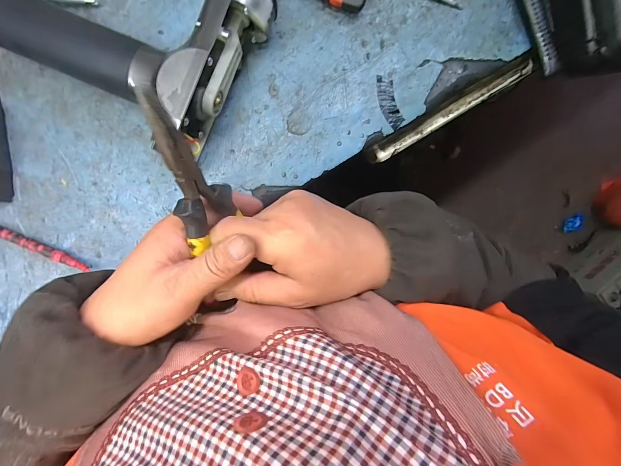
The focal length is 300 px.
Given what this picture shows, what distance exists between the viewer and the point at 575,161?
1107mm

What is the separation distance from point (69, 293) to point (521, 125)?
1.310 meters

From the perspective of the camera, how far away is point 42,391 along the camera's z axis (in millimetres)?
183

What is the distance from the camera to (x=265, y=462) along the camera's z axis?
12.8 cm

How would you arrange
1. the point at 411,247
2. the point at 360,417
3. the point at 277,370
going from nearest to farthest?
the point at 360,417 < the point at 277,370 < the point at 411,247

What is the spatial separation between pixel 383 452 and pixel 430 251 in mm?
141

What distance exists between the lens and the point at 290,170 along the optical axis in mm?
311

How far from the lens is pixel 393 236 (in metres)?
0.236

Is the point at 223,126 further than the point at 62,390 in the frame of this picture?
Yes

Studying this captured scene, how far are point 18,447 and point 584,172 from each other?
158.0 centimetres

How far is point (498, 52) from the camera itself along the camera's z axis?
1.043 ft

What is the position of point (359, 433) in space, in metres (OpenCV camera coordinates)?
(0.022, 0.091, 0.136)

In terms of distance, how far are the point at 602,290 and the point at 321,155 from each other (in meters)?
1.240

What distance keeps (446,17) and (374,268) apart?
28.0 centimetres

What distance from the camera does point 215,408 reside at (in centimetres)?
16.7

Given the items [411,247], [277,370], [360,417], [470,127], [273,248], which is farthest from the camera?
[470,127]

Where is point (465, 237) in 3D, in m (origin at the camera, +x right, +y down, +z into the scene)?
(0.142, 0.004, 0.275)

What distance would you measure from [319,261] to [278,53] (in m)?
0.227

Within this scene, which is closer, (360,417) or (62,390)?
(360,417)

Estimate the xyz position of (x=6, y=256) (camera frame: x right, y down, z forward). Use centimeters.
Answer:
(-30.0, 2.4, 29.6)

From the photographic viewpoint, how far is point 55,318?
191mm

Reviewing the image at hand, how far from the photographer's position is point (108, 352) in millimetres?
189

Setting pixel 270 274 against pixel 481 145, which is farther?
pixel 481 145
